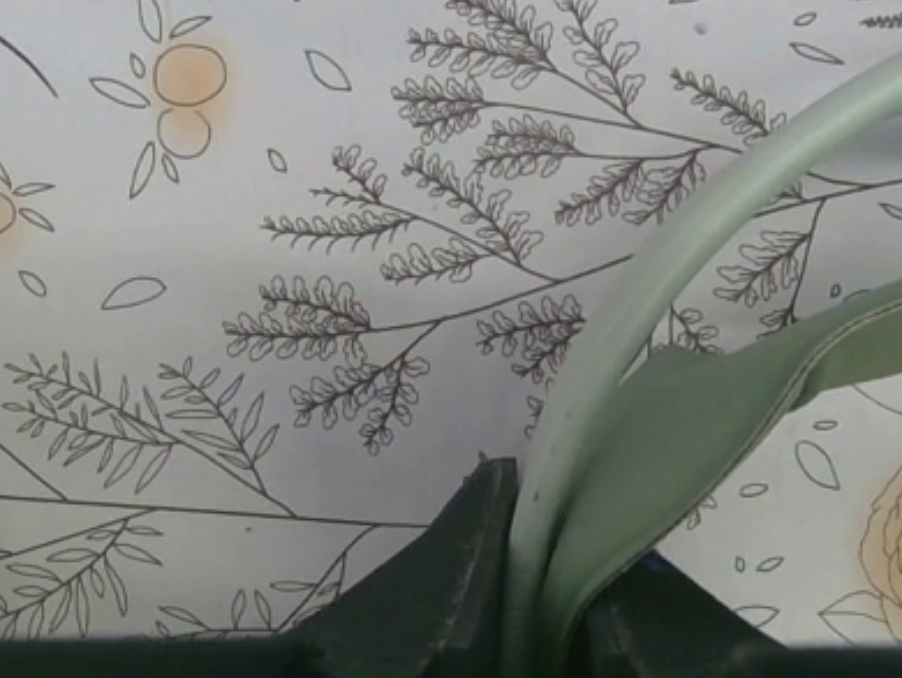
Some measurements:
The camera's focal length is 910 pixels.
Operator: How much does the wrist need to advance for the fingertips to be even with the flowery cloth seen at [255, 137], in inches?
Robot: 2.0 in
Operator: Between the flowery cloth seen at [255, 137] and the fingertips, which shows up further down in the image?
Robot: the fingertips
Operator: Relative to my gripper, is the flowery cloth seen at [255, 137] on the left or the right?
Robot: left
